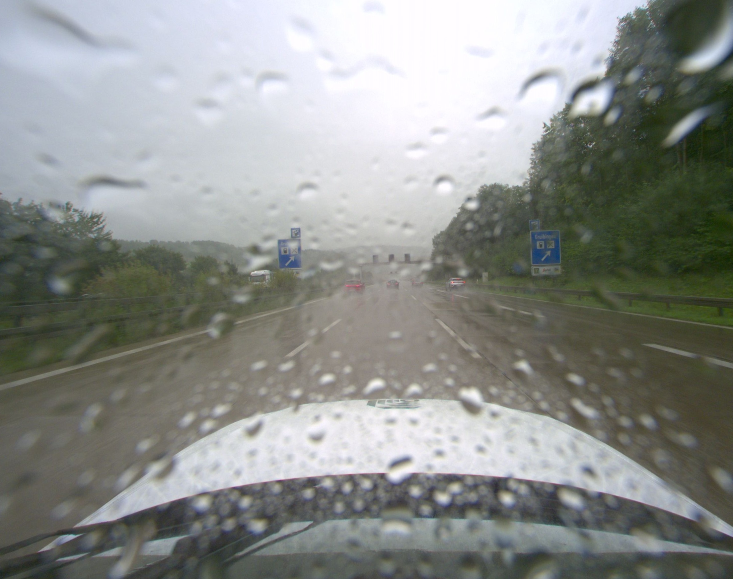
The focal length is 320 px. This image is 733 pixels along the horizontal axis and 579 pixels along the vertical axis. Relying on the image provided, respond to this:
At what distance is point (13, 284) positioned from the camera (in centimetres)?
2907

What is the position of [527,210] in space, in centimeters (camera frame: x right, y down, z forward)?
(1333, -642, 2542)

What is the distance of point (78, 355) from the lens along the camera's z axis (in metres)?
7.44

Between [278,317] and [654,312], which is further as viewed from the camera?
[278,317]

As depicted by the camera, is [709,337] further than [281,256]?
No

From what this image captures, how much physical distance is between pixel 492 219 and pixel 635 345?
2177cm

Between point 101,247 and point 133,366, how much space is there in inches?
1332

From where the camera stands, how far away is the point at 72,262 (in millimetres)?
32919

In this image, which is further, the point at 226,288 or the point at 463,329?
the point at 226,288

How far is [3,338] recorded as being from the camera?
21.6 feet

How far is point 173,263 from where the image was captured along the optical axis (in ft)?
153

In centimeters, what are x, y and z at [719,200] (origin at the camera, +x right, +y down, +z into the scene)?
(1639, -407, 1363)

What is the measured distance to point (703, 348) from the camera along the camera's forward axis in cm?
611

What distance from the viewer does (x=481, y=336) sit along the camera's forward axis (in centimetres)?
844

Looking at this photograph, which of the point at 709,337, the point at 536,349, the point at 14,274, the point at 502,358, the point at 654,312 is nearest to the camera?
the point at 502,358

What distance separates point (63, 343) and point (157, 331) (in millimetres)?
2622

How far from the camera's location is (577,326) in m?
24.4

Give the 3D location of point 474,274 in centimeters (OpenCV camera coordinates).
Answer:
(1952, -274, 5649)

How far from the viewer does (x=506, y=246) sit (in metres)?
26.6

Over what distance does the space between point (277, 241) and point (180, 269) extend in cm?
2922

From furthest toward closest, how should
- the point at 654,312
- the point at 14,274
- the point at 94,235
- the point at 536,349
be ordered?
the point at 94,235 → the point at 14,274 → the point at 654,312 → the point at 536,349

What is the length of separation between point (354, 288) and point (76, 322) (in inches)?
895

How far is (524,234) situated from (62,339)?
1037 inches
